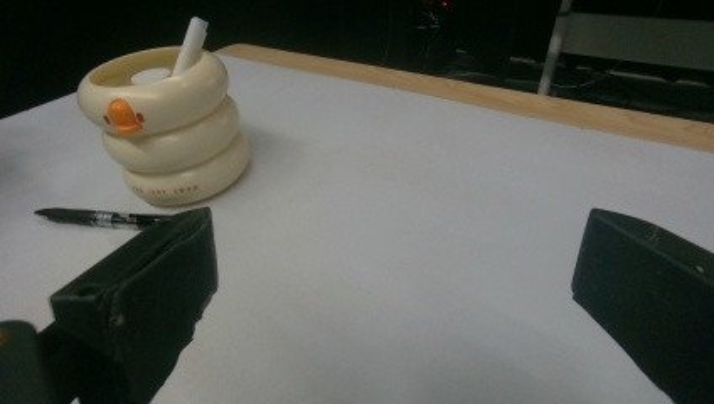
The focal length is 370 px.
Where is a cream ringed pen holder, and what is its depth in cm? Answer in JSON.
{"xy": [167, 122], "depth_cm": 24.2}
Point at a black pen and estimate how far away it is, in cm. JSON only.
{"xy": [74, 216], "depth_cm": 28.2}
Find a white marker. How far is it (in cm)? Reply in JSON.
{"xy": [192, 47], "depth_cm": 27.1}
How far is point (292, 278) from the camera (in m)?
0.232
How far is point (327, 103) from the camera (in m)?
0.416
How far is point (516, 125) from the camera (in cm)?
35.0
